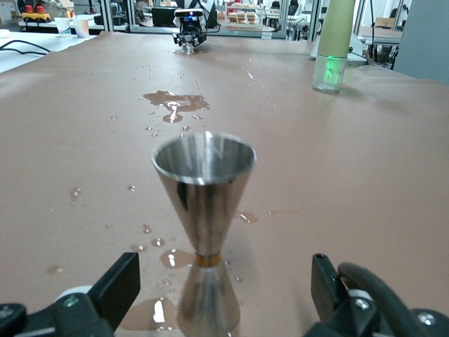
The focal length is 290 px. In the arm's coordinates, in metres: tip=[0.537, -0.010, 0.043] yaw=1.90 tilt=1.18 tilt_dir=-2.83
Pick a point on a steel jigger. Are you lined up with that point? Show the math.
Steel jigger: pixel (204, 168)
Where the gripper would land if lowered straight down: (225, 269)
Error right in the image ≈ -0.012 m
Error up in the image ≈ 0.015 m
Image right, in the arm's axes = (cos(yaw), sin(yaw)) = (cos(1.90), sin(1.90)) = (-0.323, 0.946)
Image up, in the arm's axes = (-sin(yaw), cos(yaw)) = (-0.946, -0.323)
Move = error right × image right + error up × image up = -0.012 × (-0.323, 0.946) + 0.015 × (-0.946, -0.323) = (-0.010, -0.016) m
Target = tip + move = (0.537, -0.010) + (-0.010, -0.016) = (0.527, -0.026) m
Length of the move = √((-0.010)² + (-0.016)²) = 0.019 m
Lined up (within 0.02 m)? 0.019 < 0.02, so yes
